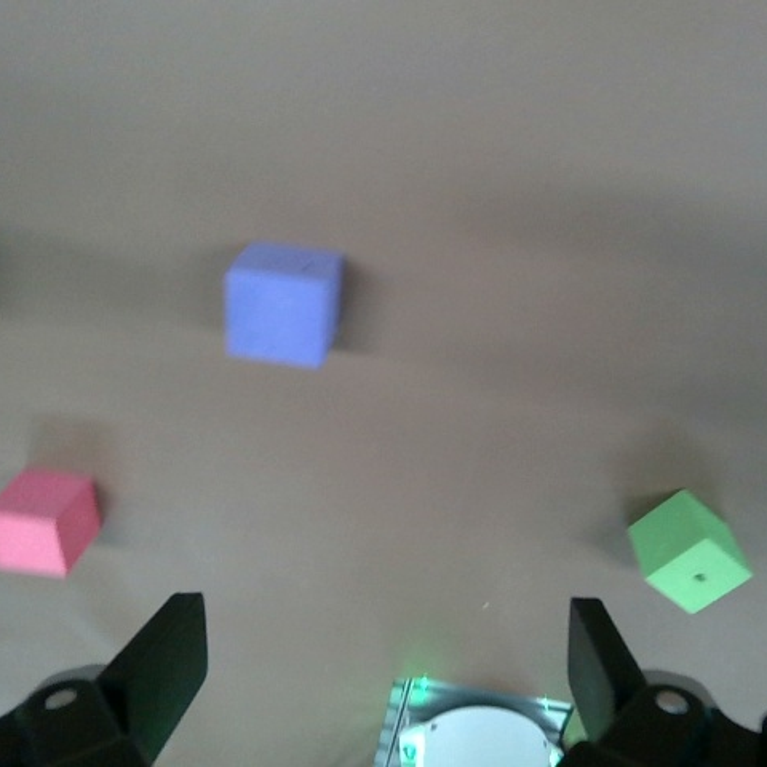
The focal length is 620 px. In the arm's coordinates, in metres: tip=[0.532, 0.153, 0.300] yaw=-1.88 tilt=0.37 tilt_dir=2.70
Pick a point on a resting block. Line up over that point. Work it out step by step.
Resting block: at (691, 558)
Where the gripper would land: (435, 270)
Gap right in the image ≈ 0.199 m
Gap up in the image ≈ -0.210 m
Image right, in the arm's axes = (cos(yaw), sin(yaw)) = (cos(-1.88), sin(-1.88)) = (-0.304, -0.953)
Image up, in the arm's axes = (-sin(yaw), cos(yaw)) = (0.953, -0.304)
Move = gap right × image right + gap up × image up = 0.199 × (-0.304, -0.953) + (-0.210) × (0.953, -0.304) = (-0.261, -0.126) m
New position = tip + move = (0.532, 0.153) + (-0.261, -0.126) = (0.271, 0.027) m
Distance to move = √((-0.261)² + (-0.126)²) = 0.290 m
Lined up to begin with (within 0.02 m)? 0.290 ≥ 0.02, so no
